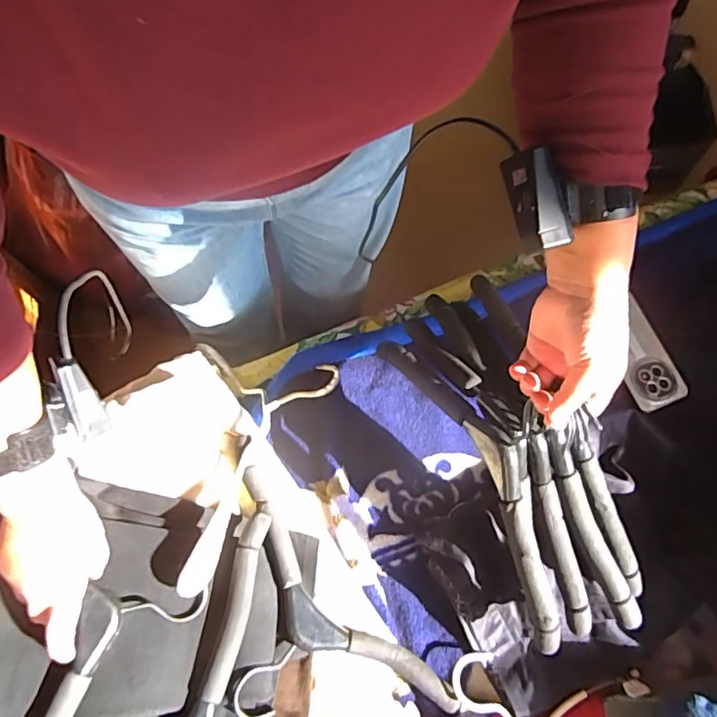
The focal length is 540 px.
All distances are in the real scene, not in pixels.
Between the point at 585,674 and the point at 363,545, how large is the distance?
273 mm

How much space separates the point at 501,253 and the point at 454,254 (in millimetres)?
98

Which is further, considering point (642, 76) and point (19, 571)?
point (19, 571)

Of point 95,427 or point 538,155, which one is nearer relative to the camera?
point 538,155

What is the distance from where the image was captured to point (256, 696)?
0.52 m

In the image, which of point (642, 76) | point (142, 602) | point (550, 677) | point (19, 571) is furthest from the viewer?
point (550, 677)

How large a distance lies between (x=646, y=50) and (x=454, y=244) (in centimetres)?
83.0

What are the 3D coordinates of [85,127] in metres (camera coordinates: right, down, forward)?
(-0.103, -0.088, 0.204)

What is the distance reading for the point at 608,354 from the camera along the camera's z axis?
0.40m

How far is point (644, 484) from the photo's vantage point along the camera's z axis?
65.2 cm

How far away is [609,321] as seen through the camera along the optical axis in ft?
1.31

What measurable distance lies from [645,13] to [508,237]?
0.80m

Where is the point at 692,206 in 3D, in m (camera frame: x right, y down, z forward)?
(0.552, -0.250, 0.888)

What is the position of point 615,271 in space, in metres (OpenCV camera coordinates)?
(0.189, -0.064, 0.395)

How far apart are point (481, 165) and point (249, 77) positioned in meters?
1.03

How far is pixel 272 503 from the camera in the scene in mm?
607

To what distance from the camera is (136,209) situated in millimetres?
543

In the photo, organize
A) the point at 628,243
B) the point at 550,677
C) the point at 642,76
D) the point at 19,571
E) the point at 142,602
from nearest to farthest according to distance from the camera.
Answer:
the point at 642,76 < the point at 628,243 < the point at 19,571 < the point at 142,602 < the point at 550,677

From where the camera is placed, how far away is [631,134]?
359 millimetres

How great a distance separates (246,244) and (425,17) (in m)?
0.50

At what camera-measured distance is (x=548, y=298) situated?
1.395 feet

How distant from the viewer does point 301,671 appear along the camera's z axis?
0.56 m
